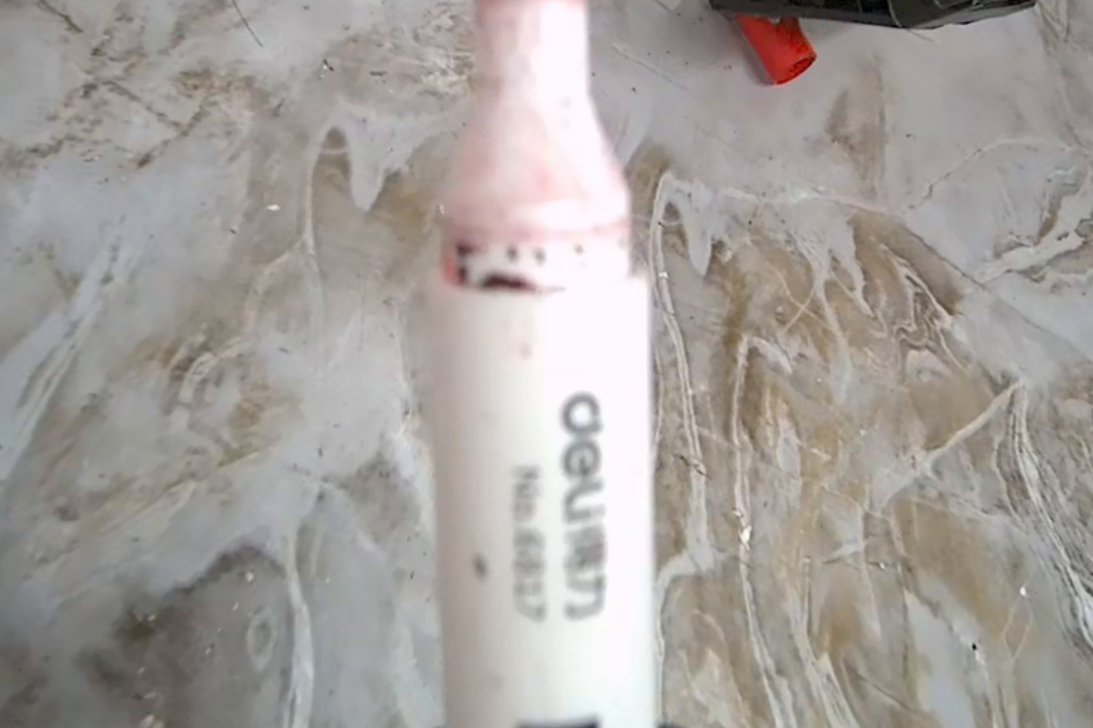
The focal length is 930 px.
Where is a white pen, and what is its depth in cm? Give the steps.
Pixel: (543, 399)
Opposite edges: (431, 456), (653, 451)
Size in pixels = √((653 − 431)² + (456 − 451)²) = 222 px
Physical size ≈ 1.5 cm
Distance = focal length × physical size ÷ size in pixels = 930 × 1.5 ÷ 222 = 6.3 cm
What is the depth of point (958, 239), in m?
0.316
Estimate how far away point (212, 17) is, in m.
0.223
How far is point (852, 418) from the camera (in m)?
0.258
